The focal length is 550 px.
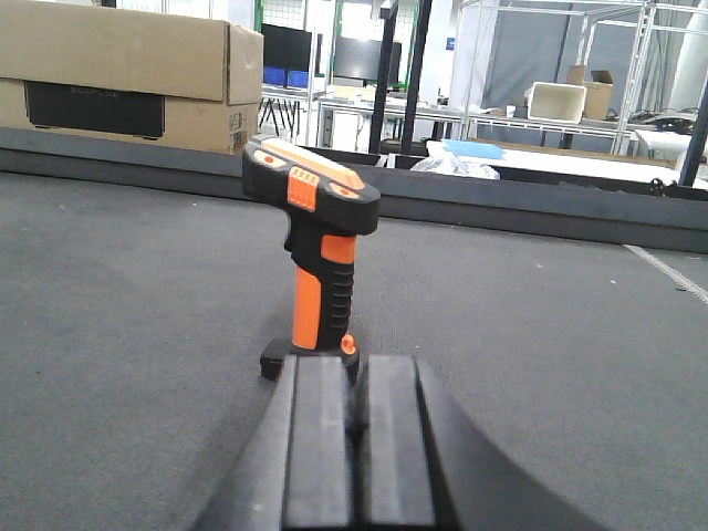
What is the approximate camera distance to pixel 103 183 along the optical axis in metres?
0.973

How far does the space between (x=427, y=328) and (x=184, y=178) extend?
58.9cm

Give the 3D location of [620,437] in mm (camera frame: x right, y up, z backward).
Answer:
(193, -138, -406)

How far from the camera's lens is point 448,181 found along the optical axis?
0.920 metres

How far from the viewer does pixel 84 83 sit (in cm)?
94.4

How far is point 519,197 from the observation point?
914 mm

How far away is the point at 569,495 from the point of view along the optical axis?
0.348 meters

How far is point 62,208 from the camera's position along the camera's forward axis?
807mm

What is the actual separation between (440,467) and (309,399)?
26 mm

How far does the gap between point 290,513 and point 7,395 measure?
1.286 ft

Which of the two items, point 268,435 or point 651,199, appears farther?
point 651,199

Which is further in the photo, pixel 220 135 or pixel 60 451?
pixel 220 135

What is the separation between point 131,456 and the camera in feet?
1.109

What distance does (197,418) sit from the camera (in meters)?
0.380

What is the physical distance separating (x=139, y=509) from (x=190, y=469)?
0.038 meters

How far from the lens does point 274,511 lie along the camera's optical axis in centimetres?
7.3

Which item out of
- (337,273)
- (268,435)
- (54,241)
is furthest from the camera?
(54,241)

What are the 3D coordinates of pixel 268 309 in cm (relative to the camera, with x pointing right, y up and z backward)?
(-8.9, -6.1, -55.6)

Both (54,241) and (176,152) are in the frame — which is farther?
(176,152)

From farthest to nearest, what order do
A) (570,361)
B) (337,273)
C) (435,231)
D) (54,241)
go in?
1. (435,231)
2. (54,241)
3. (570,361)
4. (337,273)

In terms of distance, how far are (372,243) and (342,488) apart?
2.354ft

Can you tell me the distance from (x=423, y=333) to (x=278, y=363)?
170mm

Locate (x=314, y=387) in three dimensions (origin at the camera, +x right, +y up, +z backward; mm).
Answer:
(-7, -25, -98)
